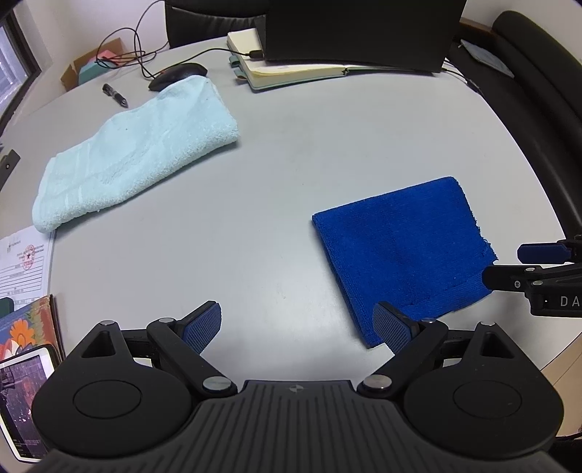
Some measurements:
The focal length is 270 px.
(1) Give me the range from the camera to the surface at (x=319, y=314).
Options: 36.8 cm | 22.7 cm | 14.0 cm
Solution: 22.7 cm
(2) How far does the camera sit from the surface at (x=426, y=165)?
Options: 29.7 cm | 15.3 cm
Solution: 29.7 cm
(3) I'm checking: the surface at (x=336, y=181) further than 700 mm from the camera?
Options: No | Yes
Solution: No
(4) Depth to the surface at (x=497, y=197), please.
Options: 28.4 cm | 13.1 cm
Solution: 28.4 cm
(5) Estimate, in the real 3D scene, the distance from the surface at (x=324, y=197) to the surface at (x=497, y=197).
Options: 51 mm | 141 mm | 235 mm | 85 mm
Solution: 235 mm
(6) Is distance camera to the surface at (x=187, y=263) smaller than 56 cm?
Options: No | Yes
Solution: Yes
